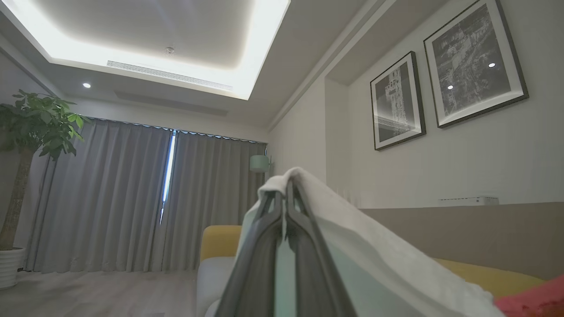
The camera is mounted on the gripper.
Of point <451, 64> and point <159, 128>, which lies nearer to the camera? Point <451, 64>
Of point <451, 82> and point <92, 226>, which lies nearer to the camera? Point <451, 82>
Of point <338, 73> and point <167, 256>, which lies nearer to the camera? Point <338, 73>
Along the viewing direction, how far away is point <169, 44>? ~2.25m
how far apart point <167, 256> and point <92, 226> ~1.00m
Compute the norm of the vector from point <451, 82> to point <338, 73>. ~1.01m
